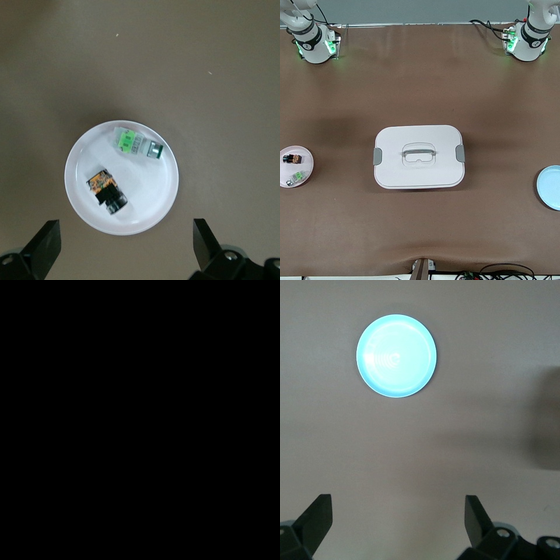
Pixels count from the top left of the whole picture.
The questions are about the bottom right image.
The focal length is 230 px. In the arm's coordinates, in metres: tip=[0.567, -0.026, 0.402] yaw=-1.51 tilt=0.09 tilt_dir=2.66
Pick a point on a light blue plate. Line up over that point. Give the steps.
Light blue plate: at (396, 356)
Where the gripper would land: (416, 420)
Offset right in the image ≈ -0.043 m
Offset up in the image ≈ 0.153 m
Image right, in the arm's axes = (cos(yaw), sin(yaw)) = (cos(-1.51), sin(-1.51)) = (0.061, -0.998)
Image up, in the arm's axes = (-sin(yaw), cos(yaw)) = (0.998, 0.061)
Move = offset right × image right + offset up × image up = -0.043 × (0.061, -0.998) + 0.153 × (0.998, 0.061) = (0.150, 0.052) m
New position = tip + move = (0.567, -0.026) + (0.150, 0.052) = (0.717, 0.026) m
Length of the move = √(0.150² + 0.052²) = 0.159 m
Lined up to begin with (within 0.02 m)? 0.159 ≥ 0.02, so no
